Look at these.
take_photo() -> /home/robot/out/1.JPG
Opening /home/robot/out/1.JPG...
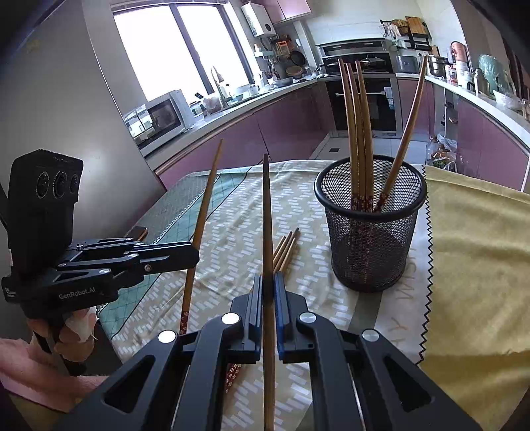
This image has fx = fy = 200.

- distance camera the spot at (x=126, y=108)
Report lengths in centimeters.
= 90.8
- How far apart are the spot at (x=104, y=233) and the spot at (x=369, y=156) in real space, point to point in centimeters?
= 68.6
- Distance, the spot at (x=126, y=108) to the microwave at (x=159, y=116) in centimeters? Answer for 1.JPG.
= 44.0
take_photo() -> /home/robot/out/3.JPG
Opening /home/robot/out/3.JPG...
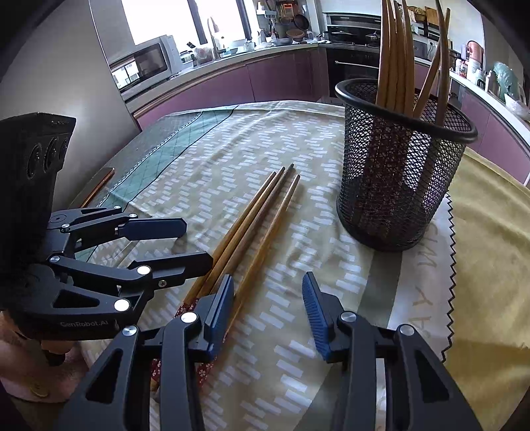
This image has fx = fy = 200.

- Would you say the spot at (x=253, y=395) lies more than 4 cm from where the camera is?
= Yep.
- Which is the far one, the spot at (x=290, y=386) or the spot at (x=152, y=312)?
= spot at (x=152, y=312)
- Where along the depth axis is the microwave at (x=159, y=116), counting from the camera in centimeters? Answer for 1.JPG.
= 80.7
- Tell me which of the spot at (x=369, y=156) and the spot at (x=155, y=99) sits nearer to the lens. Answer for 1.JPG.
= spot at (x=369, y=156)
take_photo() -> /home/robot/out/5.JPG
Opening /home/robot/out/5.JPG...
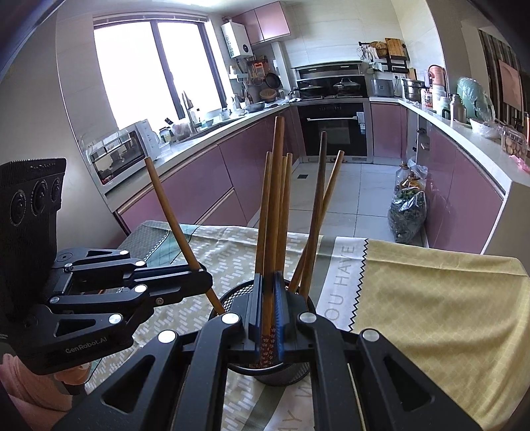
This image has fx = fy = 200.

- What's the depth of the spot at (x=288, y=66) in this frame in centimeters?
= 208.3
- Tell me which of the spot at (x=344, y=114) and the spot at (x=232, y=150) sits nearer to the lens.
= spot at (x=232, y=150)
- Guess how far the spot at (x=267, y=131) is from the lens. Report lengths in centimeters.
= 169.2
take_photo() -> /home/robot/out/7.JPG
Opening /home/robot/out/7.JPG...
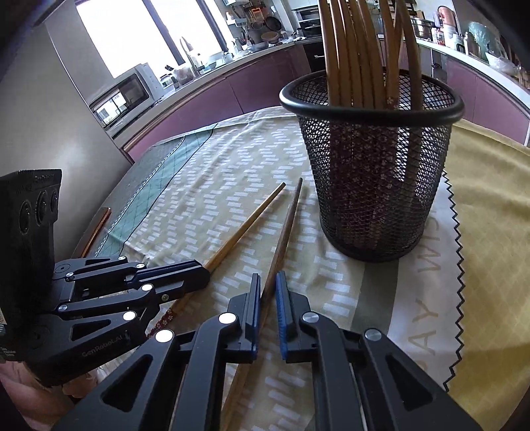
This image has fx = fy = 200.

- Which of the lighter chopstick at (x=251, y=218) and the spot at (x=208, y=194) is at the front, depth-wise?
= lighter chopstick at (x=251, y=218)
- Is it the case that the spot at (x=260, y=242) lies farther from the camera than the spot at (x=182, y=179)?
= Nope.
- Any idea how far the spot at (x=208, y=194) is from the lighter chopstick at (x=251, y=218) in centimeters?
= 7.9
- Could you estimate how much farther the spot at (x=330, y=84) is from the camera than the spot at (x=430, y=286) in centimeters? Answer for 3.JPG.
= 170.0
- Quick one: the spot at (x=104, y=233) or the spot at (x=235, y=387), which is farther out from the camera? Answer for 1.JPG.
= spot at (x=104, y=233)
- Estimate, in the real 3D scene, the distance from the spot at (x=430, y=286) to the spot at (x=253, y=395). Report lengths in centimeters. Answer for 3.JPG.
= 13.5
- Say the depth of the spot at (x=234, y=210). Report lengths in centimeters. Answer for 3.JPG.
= 18.0
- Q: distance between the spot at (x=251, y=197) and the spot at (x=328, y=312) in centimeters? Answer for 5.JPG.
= 137.3
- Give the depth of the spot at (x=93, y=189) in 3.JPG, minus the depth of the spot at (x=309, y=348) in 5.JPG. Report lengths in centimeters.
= 20.7
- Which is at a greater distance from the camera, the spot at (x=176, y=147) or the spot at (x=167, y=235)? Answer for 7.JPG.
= spot at (x=176, y=147)
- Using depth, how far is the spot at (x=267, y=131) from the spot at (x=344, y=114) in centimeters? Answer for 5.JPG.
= 93.1
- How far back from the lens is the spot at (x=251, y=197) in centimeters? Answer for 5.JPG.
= 154.8
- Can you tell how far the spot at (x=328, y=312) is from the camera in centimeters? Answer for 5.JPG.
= 23.4
